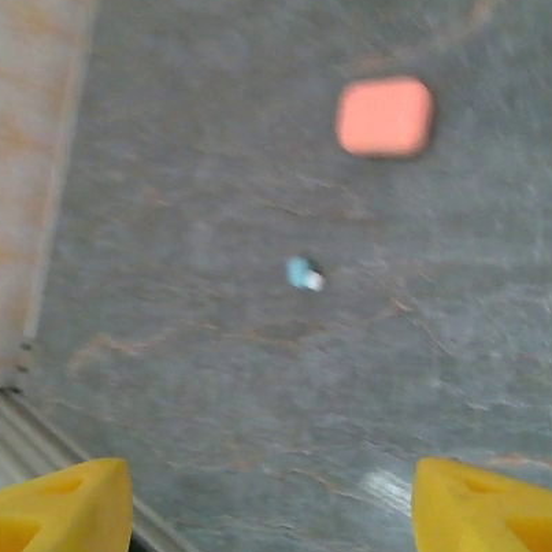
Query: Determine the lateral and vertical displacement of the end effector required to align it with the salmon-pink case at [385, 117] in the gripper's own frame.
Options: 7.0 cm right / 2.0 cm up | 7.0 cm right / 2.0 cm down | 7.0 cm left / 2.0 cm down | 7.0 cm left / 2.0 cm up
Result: 7.0 cm right / 2.0 cm up
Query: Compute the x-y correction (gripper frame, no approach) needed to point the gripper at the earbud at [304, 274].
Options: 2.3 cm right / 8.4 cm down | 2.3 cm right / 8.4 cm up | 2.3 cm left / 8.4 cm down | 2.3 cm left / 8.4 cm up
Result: 2.3 cm right / 8.4 cm down
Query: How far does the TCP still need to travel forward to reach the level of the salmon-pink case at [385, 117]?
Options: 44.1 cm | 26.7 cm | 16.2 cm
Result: 26.7 cm
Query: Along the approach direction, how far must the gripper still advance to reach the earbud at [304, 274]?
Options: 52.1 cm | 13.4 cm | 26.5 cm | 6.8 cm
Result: 26.5 cm
